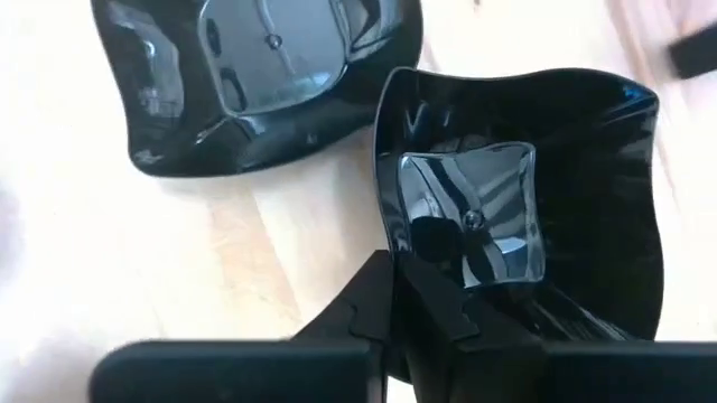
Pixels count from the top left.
camera range to the squarish plate located at (527, 213) - 12.8 cm.
depth of the counter located at (67, 246) - 12.2 cm.
nearer to lens (the point at (151, 321) / the point at (385, 290)) - The point at (385, 290).
the point at (607, 122) z distance from camera - 11.2 cm.
the point at (430, 216) camera range - 12.3 cm.
measured depth of the point at (529, 271) - 12.9 cm.
